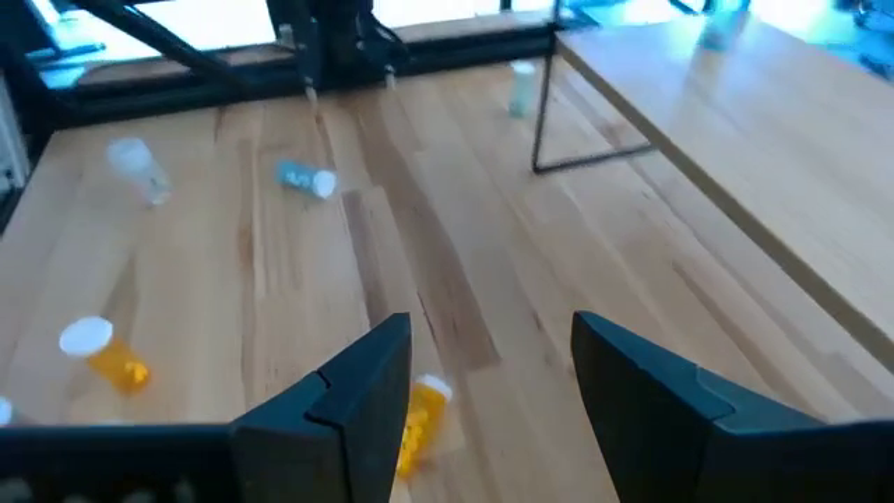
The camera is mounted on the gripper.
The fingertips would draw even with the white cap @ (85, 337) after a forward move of 149 mm.
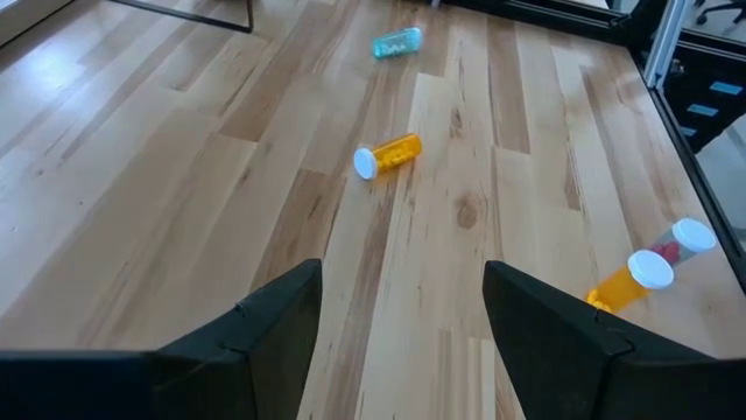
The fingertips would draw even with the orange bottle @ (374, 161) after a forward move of 228 mm.
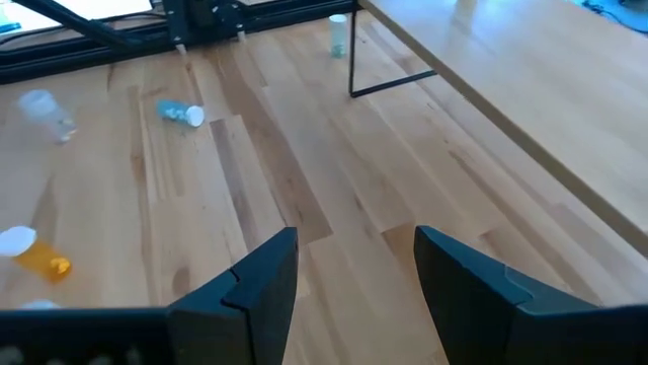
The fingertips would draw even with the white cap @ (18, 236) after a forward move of 142 mm.
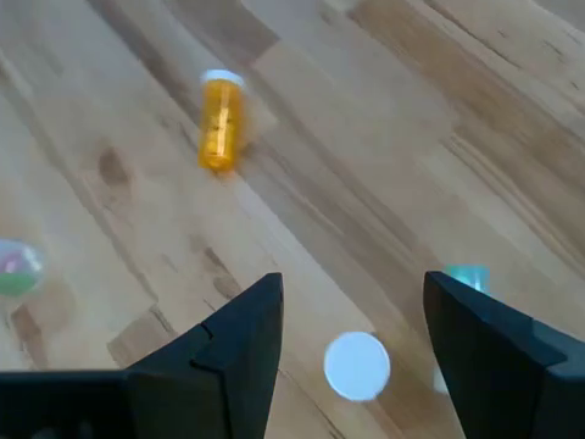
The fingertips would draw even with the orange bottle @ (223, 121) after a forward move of 169 mm.
